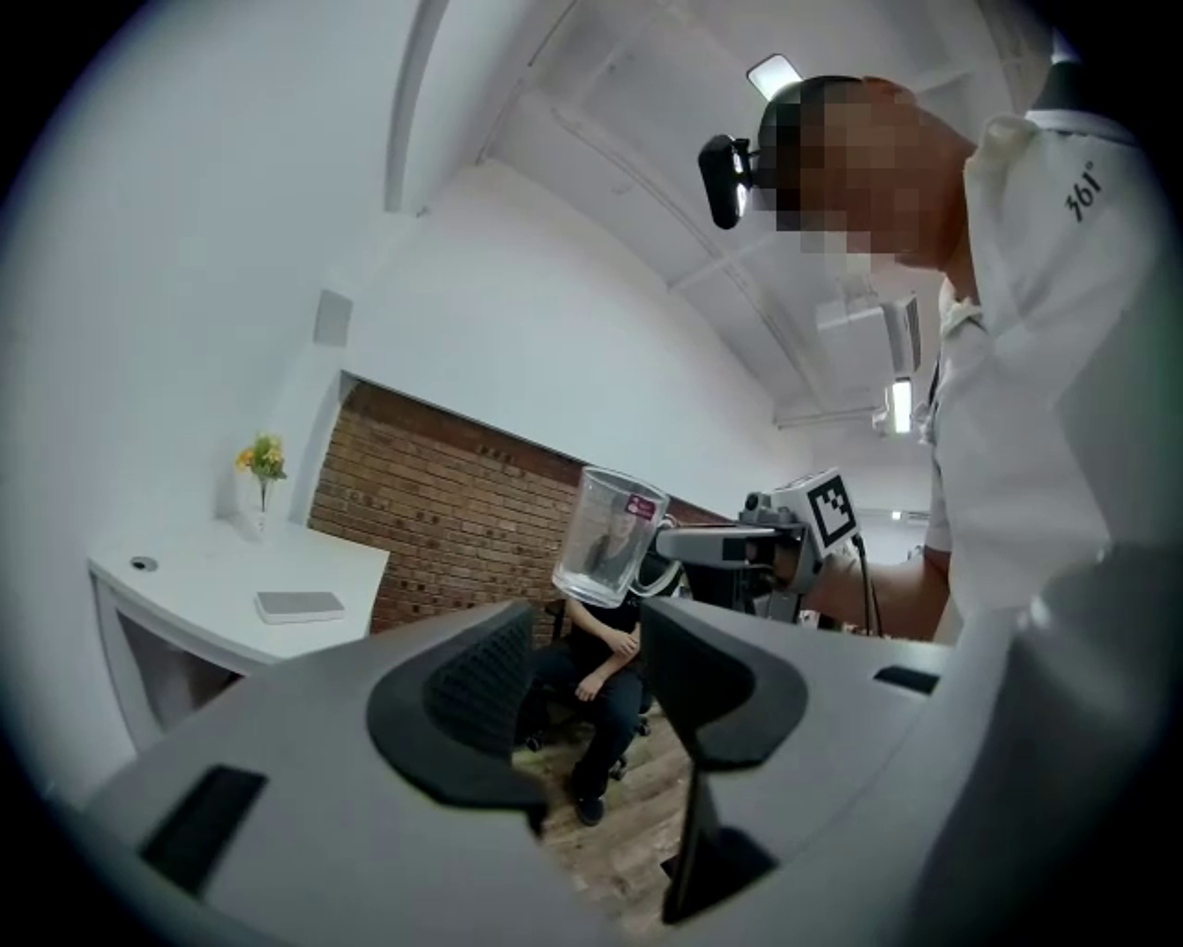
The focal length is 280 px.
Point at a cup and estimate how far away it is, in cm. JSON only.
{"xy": [609, 539], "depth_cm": 20.8}
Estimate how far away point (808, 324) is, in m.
1.88
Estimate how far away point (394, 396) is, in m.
1.10
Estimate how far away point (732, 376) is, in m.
2.31
